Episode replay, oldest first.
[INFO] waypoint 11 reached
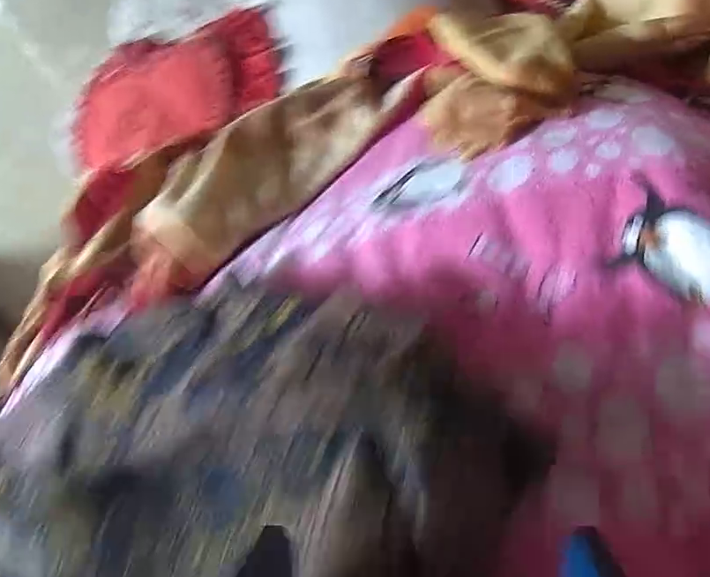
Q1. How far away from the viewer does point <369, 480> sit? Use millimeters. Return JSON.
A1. {"result_mm": 129}

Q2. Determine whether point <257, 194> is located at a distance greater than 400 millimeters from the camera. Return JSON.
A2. {"result": false}

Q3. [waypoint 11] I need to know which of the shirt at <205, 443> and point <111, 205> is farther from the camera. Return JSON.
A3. {"result": "point <111, 205>"}

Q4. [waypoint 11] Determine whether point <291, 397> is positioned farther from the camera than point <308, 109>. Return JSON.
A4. {"result": false}

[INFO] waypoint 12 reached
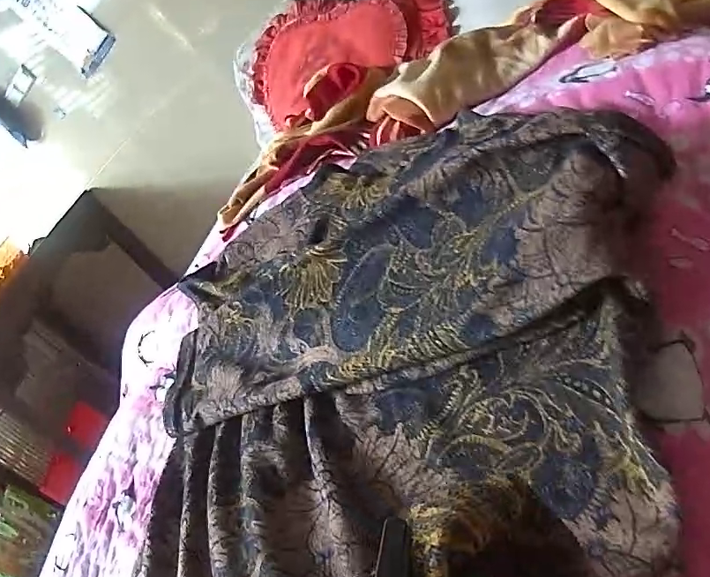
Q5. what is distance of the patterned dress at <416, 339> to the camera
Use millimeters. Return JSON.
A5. {"result_mm": 279}

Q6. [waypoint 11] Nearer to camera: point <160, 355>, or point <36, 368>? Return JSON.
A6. {"result": "point <160, 355>"}

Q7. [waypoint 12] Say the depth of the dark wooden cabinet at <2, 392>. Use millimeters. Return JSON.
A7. {"result_mm": 1368}

